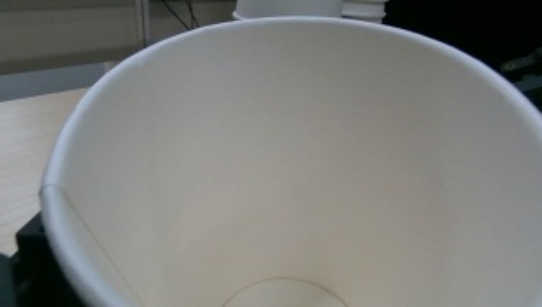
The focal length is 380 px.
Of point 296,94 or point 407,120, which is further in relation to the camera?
point 296,94

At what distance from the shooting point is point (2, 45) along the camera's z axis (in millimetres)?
1338

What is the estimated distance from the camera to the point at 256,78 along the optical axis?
0.132 metres

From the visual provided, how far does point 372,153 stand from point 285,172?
39 millimetres

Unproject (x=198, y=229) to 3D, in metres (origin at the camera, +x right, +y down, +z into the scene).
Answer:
(-0.028, 0.029, 0.143)

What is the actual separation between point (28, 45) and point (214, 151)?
161.6cm

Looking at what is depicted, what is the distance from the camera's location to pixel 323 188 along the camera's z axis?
157 mm

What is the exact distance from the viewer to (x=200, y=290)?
0.497ft

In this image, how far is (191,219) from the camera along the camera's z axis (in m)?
0.137

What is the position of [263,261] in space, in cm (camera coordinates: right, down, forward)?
(-0.4, 4.9, 17.3)

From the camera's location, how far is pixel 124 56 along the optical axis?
1680 millimetres

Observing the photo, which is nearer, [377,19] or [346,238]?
[346,238]

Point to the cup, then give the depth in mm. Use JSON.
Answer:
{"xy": [315, 202], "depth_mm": 163}

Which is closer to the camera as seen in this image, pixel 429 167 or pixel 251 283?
pixel 429 167

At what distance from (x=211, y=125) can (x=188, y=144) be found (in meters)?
0.011

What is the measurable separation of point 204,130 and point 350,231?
75mm

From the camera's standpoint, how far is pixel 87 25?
1.514 metres

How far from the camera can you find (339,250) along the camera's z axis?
0.165 m
